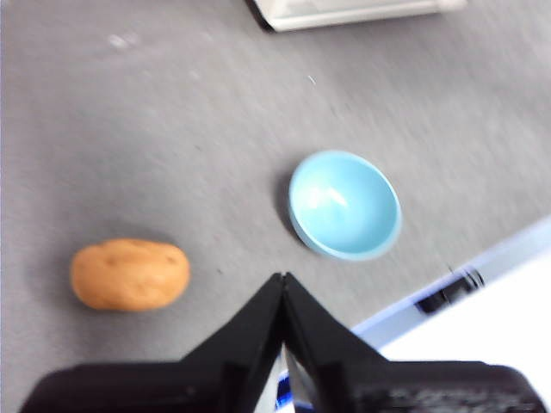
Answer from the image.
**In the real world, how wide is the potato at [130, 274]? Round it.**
around 0.06 metres

